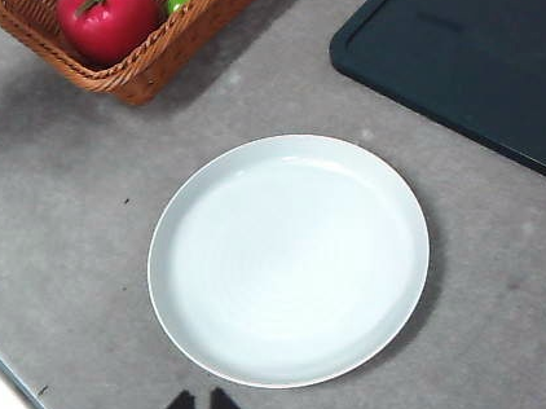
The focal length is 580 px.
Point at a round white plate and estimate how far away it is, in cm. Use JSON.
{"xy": [290, 250], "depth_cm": 40.0}
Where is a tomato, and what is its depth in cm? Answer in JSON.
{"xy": [106, 8], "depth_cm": 47.6}
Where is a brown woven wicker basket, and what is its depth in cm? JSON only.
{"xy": [23, 4], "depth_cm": 53.5}
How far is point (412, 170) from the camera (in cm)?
40.4
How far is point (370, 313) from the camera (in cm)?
36.5
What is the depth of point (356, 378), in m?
0.355
